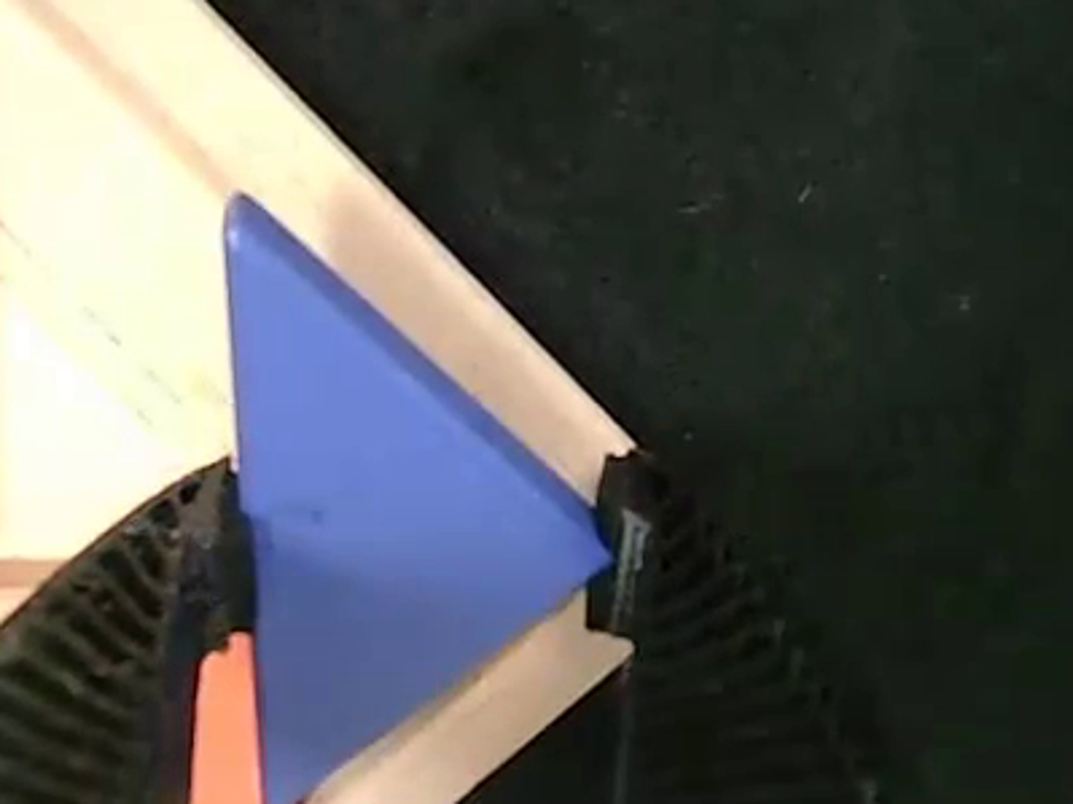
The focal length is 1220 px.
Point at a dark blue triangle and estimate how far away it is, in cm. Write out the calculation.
Pixel: (412, 533)
Edges: (243, 505), (560, 480)
Apparent span = √((560 − 243)² + (505 − 480)²) = 318 px
Real span ≈ 3.3 cm
Distance = focal length × real span / apparent span = 1220 × 3.3 / 318 = 12.7 cm
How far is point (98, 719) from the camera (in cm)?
9.4
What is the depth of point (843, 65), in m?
0.134
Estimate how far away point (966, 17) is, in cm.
13.4
